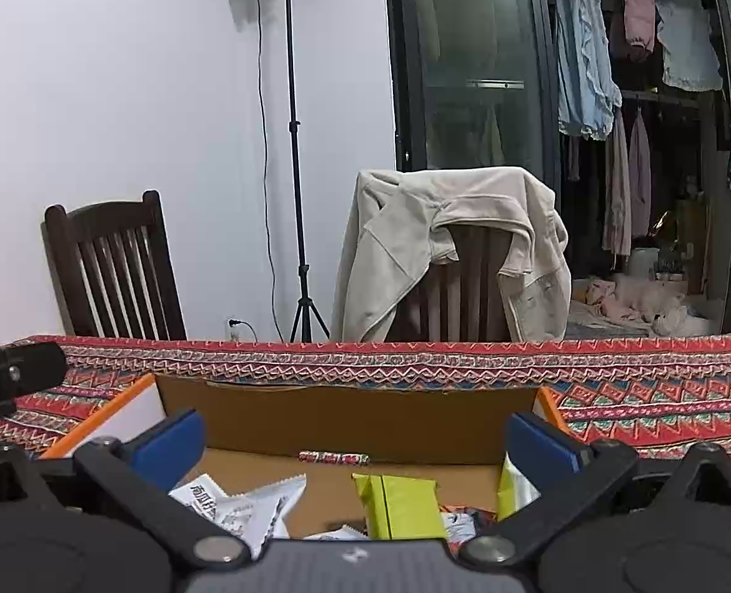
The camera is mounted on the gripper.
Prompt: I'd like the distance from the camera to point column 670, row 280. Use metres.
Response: approx. 3.076 metres

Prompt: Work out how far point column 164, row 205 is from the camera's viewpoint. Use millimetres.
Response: approx. 1177 millimetres

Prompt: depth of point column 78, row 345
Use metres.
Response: approx. 0.645 metres

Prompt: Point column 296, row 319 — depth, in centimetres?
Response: approx. 189.2 centimetres

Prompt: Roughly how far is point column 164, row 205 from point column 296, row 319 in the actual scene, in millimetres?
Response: approx. 839 millimetres

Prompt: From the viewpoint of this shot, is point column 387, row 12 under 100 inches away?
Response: yep

